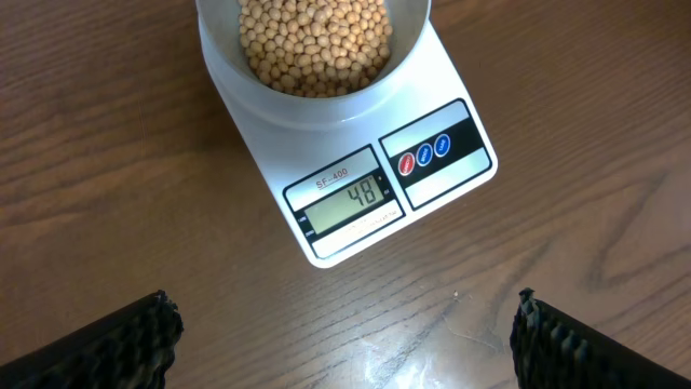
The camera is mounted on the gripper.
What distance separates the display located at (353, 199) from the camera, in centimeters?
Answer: 23.8 cm
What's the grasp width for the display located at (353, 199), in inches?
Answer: 0.7 in
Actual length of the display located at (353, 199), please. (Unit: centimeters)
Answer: 5.1 cm
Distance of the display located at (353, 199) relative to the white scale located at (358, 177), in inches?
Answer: 0.6 in
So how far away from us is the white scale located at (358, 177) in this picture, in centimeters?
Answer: 23.7 cm
